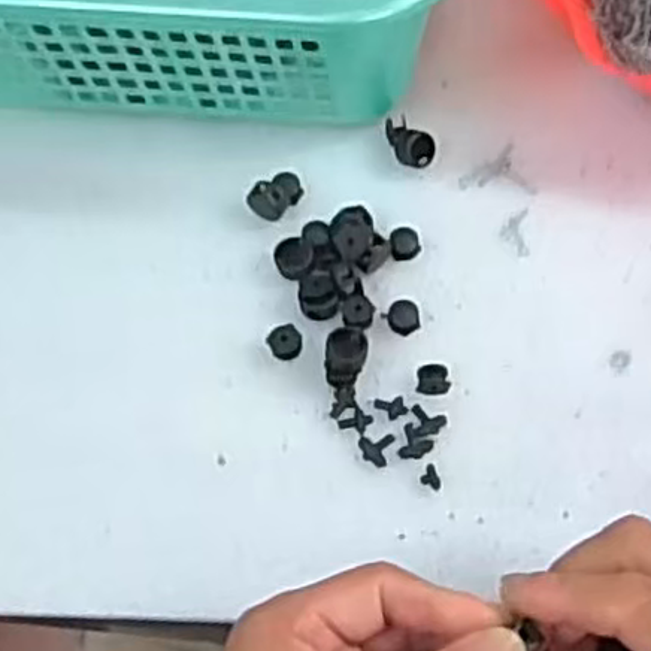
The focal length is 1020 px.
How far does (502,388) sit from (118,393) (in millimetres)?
158

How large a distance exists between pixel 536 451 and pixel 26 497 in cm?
20.1

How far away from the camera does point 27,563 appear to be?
1.325 ft

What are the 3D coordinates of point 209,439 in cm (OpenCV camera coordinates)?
(-4.6, 4.6, 41.9)

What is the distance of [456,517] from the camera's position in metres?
0.390

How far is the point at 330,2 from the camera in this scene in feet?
1.328

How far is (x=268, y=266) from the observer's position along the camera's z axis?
1.478 ft

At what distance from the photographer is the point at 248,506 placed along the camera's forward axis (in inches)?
15.95

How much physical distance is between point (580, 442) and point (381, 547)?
0.090 meters

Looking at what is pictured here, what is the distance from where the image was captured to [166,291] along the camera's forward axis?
1.487 feet

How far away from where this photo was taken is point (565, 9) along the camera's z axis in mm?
503

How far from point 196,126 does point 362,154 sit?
0.261ft

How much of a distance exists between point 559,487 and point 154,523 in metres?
0.159

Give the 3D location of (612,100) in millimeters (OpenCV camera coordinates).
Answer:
(137, -107, 476)

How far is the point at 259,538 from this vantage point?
400 mm

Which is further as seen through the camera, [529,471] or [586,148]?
[586,148]

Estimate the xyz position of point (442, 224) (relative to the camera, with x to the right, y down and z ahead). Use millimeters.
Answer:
(53, -45, 454)

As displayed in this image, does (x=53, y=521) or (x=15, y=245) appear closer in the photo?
(x=53, y=521)

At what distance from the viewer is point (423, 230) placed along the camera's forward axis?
1.484 ft
